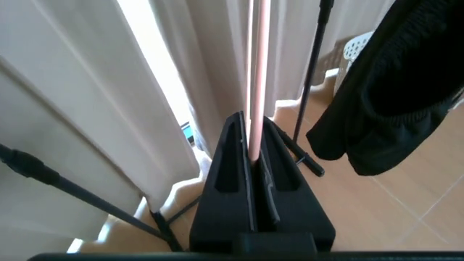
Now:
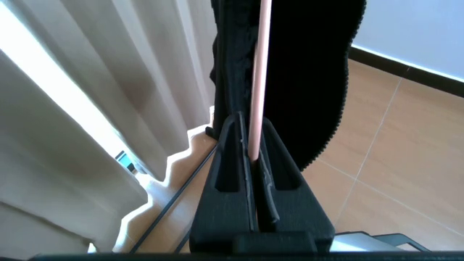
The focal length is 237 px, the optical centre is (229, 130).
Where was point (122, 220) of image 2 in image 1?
[173, 185]
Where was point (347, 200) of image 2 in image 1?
[402, 237]
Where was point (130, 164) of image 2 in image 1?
[191, 137]
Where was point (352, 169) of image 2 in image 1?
[418, 206]
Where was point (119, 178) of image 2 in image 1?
[180, 146]
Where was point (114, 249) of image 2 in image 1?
[161, 209]
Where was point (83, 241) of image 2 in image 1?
[139, 194]
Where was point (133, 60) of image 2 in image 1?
[223, 43]
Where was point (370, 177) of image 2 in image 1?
[439, 222]
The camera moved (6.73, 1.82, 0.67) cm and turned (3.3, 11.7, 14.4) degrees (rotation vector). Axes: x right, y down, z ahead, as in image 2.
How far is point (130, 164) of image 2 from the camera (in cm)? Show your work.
Match in image 1: (191, 137)
Lens distortion: small
Corrected for the turn = (191, 137) rotated by (-3.3, -11.7, -14.4) degrees = (144, 167)
Disparity in x = 144 − 130 = 14 px
Pixels from centre = 144 − 229 = -85 px
Depth = (focal length × move right − pixels from centre × move ahead) ÷ disparity = (237 × 6.73 − (-85) × 0.67) ÷ 14 = (1595.01 − (-56.95)) ÷ 14 = 1651.96 ÷ 14 = 118.0 cm
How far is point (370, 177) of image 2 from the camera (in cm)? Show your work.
Match in image 1: (439, 222)
Lens distortion: small
Corrected for the turn = (439, 222) rotated by (-3.3, -11.7, -14.4) degrees = (383, 180)
Disparity in x = 383 − 370 = 13 px
Pixels from centre = 383 − 229 = 154 px
Depth = (focal length × move right − pixels from centre × move ahead) ÷ disparity = (237 × 6.73 − 154 × 0.67) ÷ 13 = (1595.01 − 103.18) ÷ 13 = 1491.83 ÷ 13 = 114.8 cm
